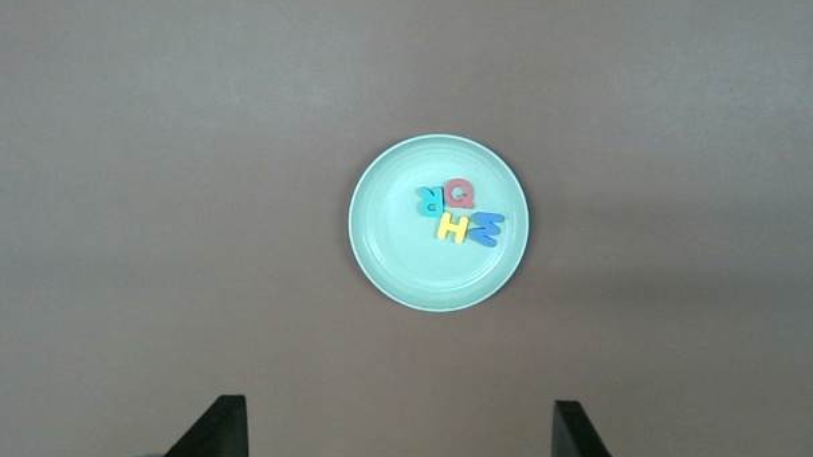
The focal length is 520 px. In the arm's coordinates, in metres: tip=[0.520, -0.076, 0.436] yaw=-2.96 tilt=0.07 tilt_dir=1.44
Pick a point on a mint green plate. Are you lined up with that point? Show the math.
Mint green plate: at (424, 271)
Going straight down, the gripper lands at: (432, 226)
Error right in the picture ≈ -0.011 m
Error up in the picture ≈ -0.052 m
Picture right, in the arm's axes = (cos(yaw), sin(yaw)) = (cos(-2.96), sin(-2.96)) = (-0.984, -0.181)
Picture up, in the arm's axes = (-sin(yaw), cos(yaw)) = (0.181, -0.984)
Move = error right × picture right + error up × picture up = -0.011 × (-0.984, -0.181) + (-0.052) × (0.181, -0.984) = (0.001, 0.053) m
Target = tip + move = (0.520, -0.076) + (0.001, 0.053) = (0.521, -0.023) m
Length of the move = √(0.001² + 0.053²) = 0.053 m
Lined up (within 0.02 m)? 0.053 ≥ 0.02, so no
